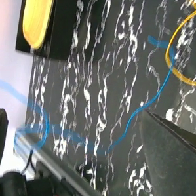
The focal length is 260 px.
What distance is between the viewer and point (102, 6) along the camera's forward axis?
0.52m

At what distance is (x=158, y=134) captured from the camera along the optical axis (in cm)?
11.6

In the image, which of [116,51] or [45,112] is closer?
[116,51]

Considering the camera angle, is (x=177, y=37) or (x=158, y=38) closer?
(x=177, y=37)

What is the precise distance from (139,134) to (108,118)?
81 millimetres

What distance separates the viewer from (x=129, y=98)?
1.487ft

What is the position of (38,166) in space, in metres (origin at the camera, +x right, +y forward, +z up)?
(-0.166, 0.720, -0.190)

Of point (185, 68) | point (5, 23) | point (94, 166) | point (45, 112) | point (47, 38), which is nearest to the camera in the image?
point (185, 68)

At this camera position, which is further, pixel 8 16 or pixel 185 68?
pixel 8 16

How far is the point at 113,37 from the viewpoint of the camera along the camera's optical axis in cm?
48.8

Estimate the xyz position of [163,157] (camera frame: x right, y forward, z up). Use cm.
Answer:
(2.7, 11.0, -2.4)

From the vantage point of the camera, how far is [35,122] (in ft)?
2.52

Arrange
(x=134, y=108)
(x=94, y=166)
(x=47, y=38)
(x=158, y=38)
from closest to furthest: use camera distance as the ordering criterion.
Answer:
(x=158, y=38), (x=134, y=108), (x=94, y=166), (x=47, y=38)

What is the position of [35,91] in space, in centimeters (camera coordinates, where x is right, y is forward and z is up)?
(-19.3, 77.4, 2.0)

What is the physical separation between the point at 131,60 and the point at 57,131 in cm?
30.2

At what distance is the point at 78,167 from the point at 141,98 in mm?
239

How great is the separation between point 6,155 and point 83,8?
0.60m

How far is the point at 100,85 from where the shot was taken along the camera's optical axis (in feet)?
1.70

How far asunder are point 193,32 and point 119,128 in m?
0.21

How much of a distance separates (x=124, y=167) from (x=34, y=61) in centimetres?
46.9

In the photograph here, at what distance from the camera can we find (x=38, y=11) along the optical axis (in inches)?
26.11

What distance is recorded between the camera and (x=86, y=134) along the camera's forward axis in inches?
21.80

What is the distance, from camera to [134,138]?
44.2 cm
